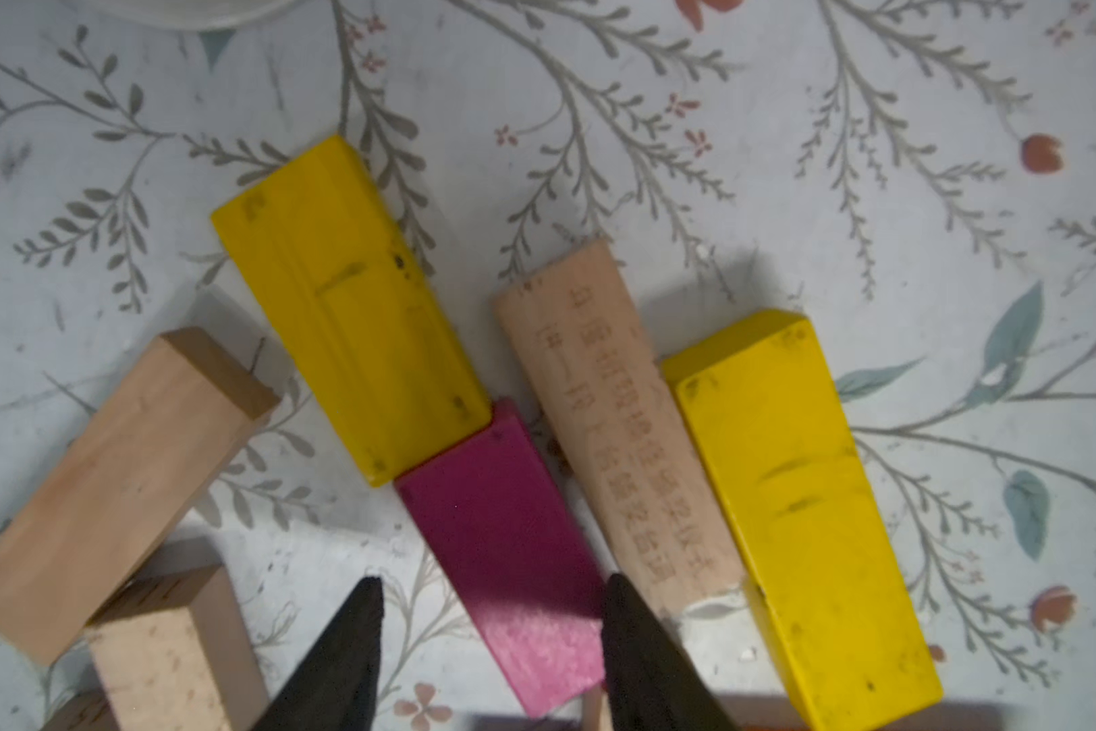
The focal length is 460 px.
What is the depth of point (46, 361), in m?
0.102
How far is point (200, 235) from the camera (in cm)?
9.8
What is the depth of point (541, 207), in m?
0.097
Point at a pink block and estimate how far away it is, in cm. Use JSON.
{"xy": [485, 504], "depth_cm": 9.4}
